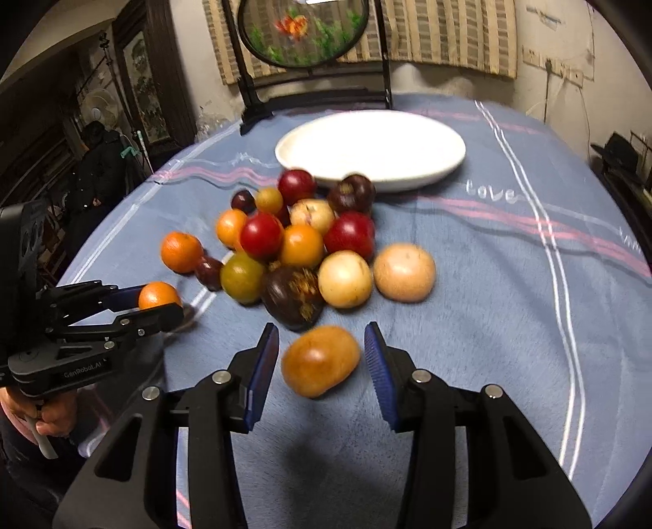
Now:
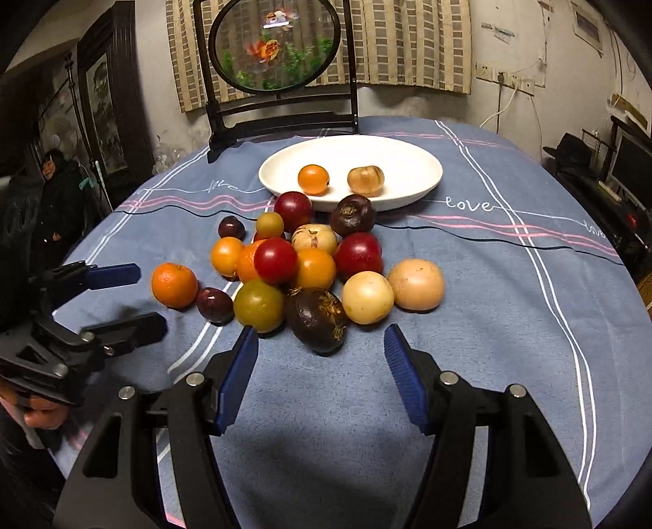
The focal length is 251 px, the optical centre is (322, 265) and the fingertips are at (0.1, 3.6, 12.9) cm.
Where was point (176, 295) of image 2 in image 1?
[180, 261]
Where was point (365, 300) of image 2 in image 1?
[336, 281]
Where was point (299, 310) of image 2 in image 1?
[271, 285]
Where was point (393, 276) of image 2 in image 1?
[378, 261]
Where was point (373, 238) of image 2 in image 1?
[367, 219]
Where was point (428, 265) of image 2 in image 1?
[417, 253]
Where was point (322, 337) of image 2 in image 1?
[290, 313]
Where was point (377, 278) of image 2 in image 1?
[355, 261]
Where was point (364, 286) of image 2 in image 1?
[339, 267]
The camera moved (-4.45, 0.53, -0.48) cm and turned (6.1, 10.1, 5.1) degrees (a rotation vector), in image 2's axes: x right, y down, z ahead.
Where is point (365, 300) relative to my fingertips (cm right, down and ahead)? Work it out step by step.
Same point in image 1: (336, 281)
Lens distortion: small
Without the rotation = (336, 281) rotated by (-6.1, -10.1, -5.1) degrees = (294, 309)
Disparity in x = 294 − 365 = -71 px
Pixels from centre = 294 − 322 = -28 px
Depth = (focal length × move right − pixels from centre × move ahead) / disparity = (251 × (-4.45) − (-28) × (-0.48)) / (-71) = (-1116.95 − 13.44) / (-71) = -1130.39 / (-71) = 15.9 cm
Right of the camera = (x − centre x) × depth / focal length = (365 − 322) × 15.9 / 251 = 2.7 cm
Down from the camera = (y − centre y) × depth / focal length = (300 − 265) × 15.9 / 251 = 2.2 cm
Offset = (right, down, depth) − fingertips = (2.7, 2.2, 15.9) − (0.1, 3.6, 12.9) = (2.6, -1.4, 3.0) cm
Between the fingers? no
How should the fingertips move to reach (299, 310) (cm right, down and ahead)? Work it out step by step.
Same point in image 1: (271, 285)
Lens distortion: small
Without the rotation = (271, 285) rotated by (-6.1, -10.1, -5.1) degrees = (225, 321)
Disparity in x = 225 − 299 = -74 px
Pixels from centre = 225 − 322 = -97 px
Depth = (focal length × move right − pixels from centre × move ahead) / disparity = (251 × (-4.45) − (-97) × (-0.48)) / (-74) = (-1116.95 − 46.56) / (-74) = -1163.51 / (-74) = 15.7 cm
Right of the camera = (x − centre x) × depth / focal length = (299 − 322) × 15.7 / 251 = -1.4 cm
Down from the camera = (y − centre y) × depth / focal length = (310 − 265) × 15.7 / 251 = 2.8 cm
Offset = (right, down, depth) − fingertips = (-1.4, 2.8, 15.7) − (0.1, 3.6, 12.9) = (-1.5, -0.8, 2.8) cm
Between the fingers? no
